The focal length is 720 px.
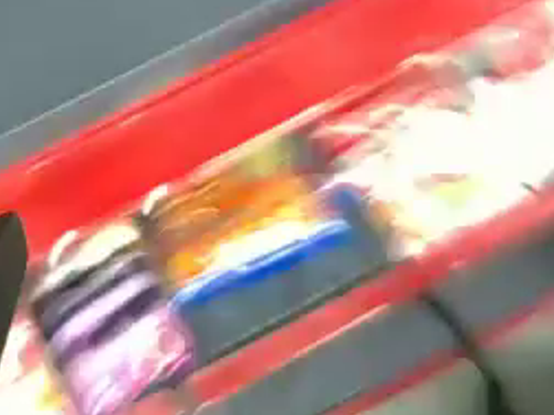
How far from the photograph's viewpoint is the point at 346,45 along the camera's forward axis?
262 mm

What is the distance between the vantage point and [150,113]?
0.249 metres

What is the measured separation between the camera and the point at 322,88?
10.55 inches

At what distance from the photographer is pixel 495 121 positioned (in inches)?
25.33

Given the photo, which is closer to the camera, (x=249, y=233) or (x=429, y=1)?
(x=429, y=1)

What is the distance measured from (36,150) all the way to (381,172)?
16.78 inches

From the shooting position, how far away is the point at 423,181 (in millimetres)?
634

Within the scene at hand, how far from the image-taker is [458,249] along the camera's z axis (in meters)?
0.641

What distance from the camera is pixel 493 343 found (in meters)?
1.006

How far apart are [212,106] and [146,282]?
399 mm

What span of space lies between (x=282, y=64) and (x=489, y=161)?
0.426 meters

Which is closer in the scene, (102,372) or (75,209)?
(75,209)

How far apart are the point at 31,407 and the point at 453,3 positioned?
19.65 inches

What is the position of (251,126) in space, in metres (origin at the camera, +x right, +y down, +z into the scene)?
(-0.010, -0.029, 0.266)

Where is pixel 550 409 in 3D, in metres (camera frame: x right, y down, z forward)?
(0.383, 0.286, 1.004)

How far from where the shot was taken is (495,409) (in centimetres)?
100.3

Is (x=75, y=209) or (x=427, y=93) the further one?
(x=427, y=93)

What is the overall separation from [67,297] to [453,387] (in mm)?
605

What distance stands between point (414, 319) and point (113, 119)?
81.0 cm

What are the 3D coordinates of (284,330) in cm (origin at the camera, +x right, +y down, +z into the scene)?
(0.5, 10.8, 61.8)

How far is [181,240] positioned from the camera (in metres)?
0.622
